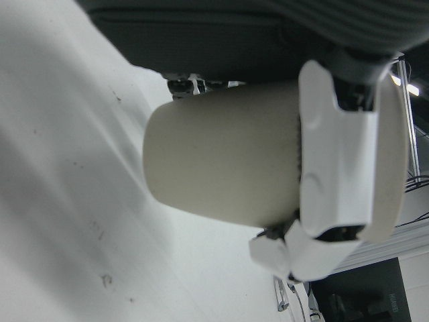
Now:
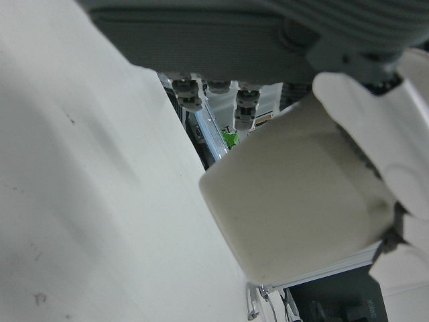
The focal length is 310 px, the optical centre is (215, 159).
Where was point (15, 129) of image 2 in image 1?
[70, 101]
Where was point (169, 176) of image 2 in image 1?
hidden
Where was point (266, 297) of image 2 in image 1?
[293, 288]
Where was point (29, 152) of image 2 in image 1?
[85, 127]
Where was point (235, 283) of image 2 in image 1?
[265, 274]
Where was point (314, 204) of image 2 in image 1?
out of view
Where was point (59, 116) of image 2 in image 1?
[107, 93]
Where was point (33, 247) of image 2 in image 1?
[96, 226]
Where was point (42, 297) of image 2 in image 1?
[108, 278]
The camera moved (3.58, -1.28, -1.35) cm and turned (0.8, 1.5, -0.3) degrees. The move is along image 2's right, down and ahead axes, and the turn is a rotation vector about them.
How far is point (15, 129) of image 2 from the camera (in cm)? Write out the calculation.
In image 1: (70, 101)
Lens distortion: small
Without the rotation = (70, 101) rotated by (-0.8, -1.5, 0.3) degrees = (61, 104)
Parallax in x = 61 - 15 = 46 px
Pixels from centre = 61 - 215 = -154 px
Depth = (focal length · move right - pixels from centre · move ahead) / parallax = (310 · 3.58 - (-154) · (-1.35)) / 46 = (1109.8 - 207.9) / 46 = 901.9 / 46 = 19.6 cm
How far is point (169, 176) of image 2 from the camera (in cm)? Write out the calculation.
In image 1: hidden, so can't triangulate
Depth by eye ≈ 42.1 cm
